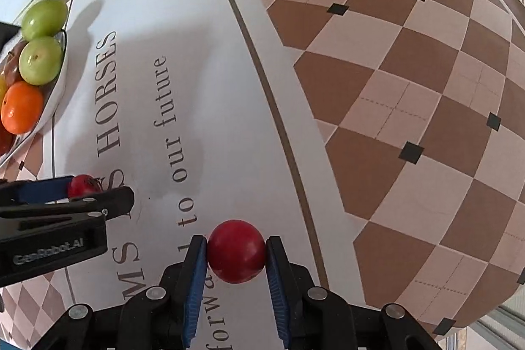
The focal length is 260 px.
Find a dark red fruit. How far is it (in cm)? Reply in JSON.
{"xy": [236, 249], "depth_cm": 10.4}
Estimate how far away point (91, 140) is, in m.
0.213
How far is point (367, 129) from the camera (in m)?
0.145
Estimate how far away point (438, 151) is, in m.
0.129
